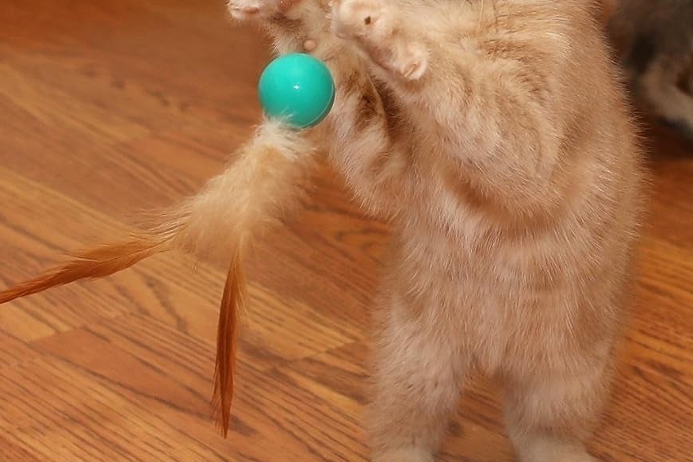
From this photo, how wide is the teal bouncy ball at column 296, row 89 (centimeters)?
I'd estimate 2.7 cm.
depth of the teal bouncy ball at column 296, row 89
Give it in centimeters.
About 79.1 cm from the camera.
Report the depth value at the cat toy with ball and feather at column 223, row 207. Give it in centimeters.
Around 79.6 cm.
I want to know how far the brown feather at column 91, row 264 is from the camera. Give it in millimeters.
Roughly 795 mm from the viewpoint.
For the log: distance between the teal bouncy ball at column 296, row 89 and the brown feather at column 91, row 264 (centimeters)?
Looks like 9.8 cm.
